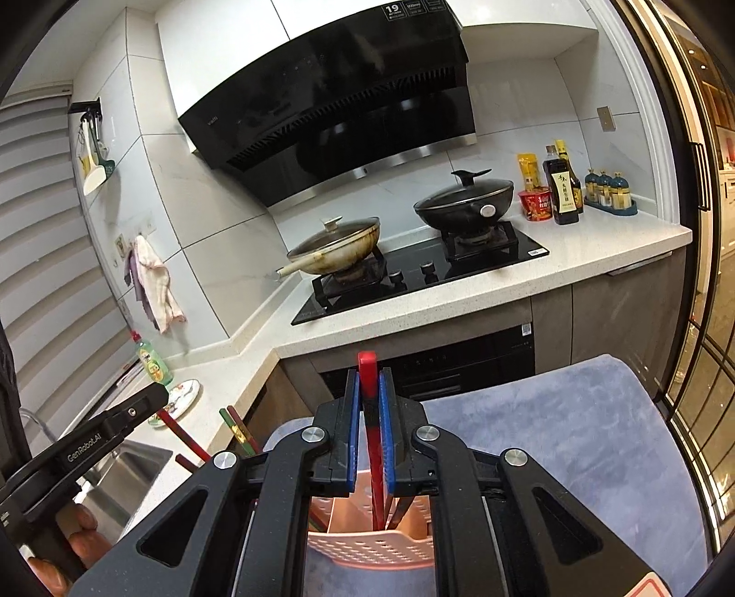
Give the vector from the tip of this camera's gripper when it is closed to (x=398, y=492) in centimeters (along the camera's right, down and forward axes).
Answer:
(0.6, 1.1, -6.7)

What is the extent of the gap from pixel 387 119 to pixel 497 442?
978mm

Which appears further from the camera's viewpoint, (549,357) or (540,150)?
(540,150)

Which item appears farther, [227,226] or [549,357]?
[227,226]

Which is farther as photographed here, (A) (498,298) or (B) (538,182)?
(B) (538,182)

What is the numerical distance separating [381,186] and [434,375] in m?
0.765

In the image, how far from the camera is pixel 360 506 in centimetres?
25.0

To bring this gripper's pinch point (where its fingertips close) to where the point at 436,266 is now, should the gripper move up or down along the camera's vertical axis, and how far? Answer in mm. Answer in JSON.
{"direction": "up", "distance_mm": 161}

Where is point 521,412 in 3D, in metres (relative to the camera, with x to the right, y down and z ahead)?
(0.227, 0.155, 0.361)

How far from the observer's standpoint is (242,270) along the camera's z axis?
916 mm

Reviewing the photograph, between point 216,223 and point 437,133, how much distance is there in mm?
835

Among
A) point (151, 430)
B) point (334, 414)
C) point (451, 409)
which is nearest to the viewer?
point (334, 414)

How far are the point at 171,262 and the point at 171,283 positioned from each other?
7.2 centimetres

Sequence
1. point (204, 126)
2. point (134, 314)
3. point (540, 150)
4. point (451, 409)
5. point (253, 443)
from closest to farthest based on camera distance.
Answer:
1. point (253, 443)
2. point (451, 409)
3. point (204, 126)
4. point (134, 314)
5. point (540, 150)

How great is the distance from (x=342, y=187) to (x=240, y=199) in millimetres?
417

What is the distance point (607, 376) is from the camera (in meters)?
0.324

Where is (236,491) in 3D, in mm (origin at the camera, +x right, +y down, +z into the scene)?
(-33, 45, 54)

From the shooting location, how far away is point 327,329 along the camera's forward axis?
2.383ft

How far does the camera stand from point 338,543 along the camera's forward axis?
7.41 inches

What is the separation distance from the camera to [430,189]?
1.054m

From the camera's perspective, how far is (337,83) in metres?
0.626

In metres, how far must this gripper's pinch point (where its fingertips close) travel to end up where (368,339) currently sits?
0.578

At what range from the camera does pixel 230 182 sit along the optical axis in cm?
92.9

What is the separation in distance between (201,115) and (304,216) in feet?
2.091

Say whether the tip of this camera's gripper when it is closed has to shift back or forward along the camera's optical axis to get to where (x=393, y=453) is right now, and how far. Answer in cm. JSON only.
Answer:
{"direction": "back", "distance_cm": 5.9}

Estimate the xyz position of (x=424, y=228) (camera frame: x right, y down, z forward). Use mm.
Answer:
(225, -331, 1123)

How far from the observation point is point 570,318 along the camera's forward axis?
604 mm
